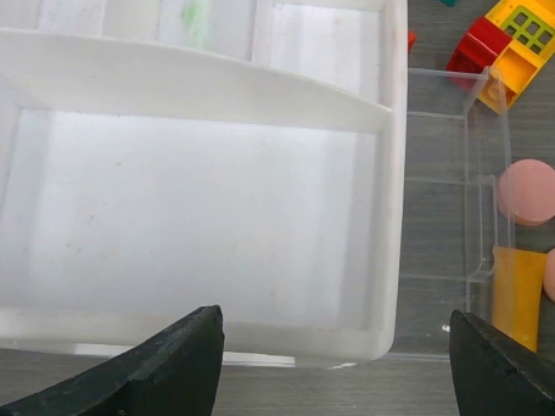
Prompt: Turning the picture 90 degrees anticlockwise into portrait, which half would hold the round pink compact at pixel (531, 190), the top or bottom?
Response: top

Prompt: Pushed sideways the short way to the frame's border, which border does the round pink compact hit, left or right?
Response: right

Prompt: If the camera were level and pointing due south, would the white organizer at pixel (125, 162) be toward the west or east?
Response: east

